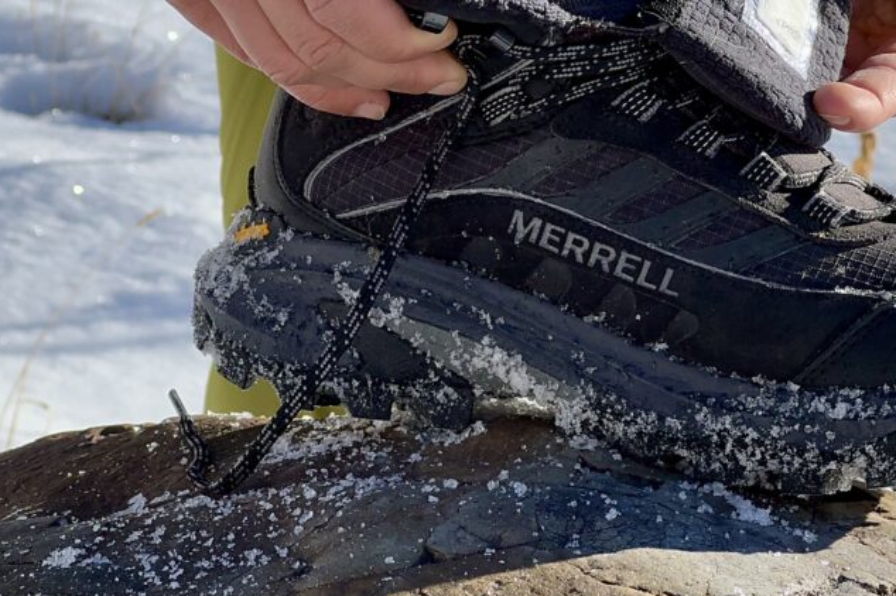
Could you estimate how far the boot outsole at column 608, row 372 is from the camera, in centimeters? 65.9 centimeters
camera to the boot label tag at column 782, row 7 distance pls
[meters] 0.675 meters
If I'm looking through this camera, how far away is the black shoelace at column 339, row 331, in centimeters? 66.8 centimeters
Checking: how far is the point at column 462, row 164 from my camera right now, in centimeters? 67.5 centimeters
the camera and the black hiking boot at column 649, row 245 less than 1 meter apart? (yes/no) yes
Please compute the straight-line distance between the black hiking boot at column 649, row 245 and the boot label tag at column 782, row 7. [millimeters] 89 millimeters
